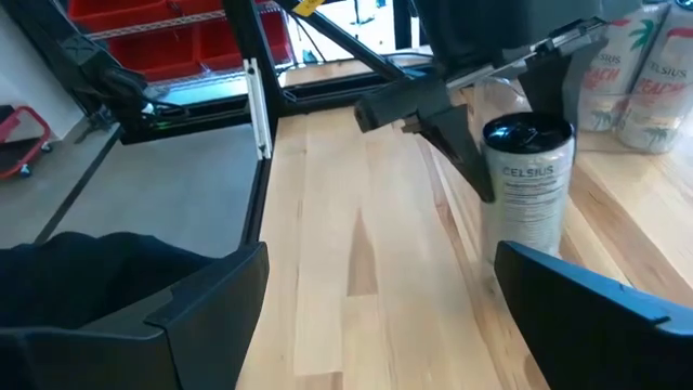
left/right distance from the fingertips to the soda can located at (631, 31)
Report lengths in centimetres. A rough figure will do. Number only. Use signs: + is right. +28
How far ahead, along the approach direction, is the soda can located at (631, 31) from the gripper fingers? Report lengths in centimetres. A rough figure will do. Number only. 30
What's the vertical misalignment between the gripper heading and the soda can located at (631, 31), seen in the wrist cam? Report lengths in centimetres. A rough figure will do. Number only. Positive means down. -9
